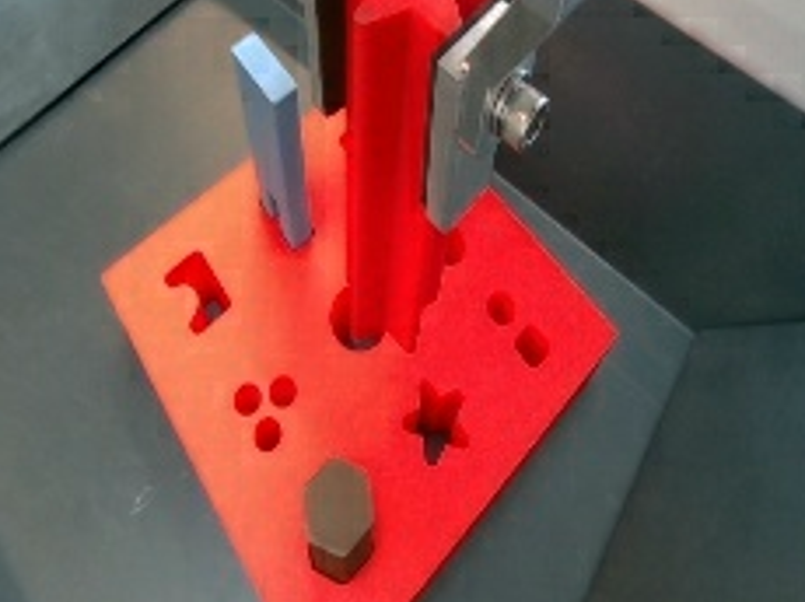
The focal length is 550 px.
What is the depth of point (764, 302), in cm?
34.9
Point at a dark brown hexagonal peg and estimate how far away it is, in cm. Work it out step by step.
Pixel: (341, 495)
Edge pixels: (309, 521), (372, 521)
Size in the image = 372 - 309 = 63 px
Actual size ≈ 2.7 cm
Distance = focal length · actual size / size in the image = 550 · 2.7 / 63 = 23.6 cm
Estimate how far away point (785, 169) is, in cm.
31.2
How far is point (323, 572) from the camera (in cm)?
26.8
